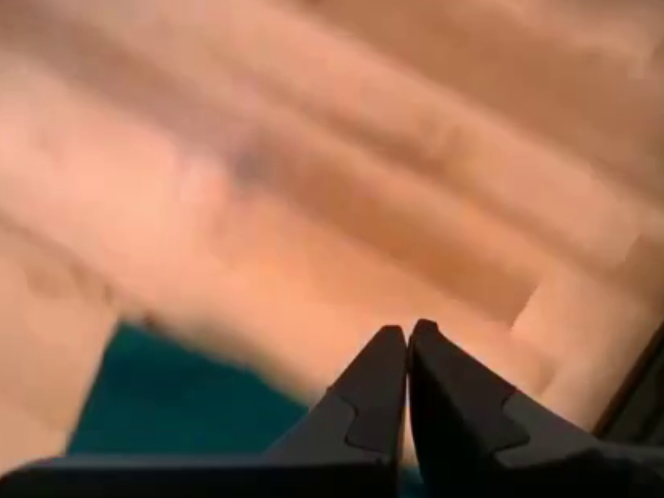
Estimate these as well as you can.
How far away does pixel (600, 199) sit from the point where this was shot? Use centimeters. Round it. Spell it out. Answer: Twenty-four centimetres
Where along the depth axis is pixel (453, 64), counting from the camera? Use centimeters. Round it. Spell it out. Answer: Twenty-five centimetres
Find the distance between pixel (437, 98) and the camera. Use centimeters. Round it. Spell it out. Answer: Twenty-five centimetres
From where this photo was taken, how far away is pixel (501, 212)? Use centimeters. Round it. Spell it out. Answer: Twenty-five centimetres
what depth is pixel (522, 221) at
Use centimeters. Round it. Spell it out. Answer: Twenty-five centimetres
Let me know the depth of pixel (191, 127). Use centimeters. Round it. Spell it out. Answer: Twenty-seven centimetres
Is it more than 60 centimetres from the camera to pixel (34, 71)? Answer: No
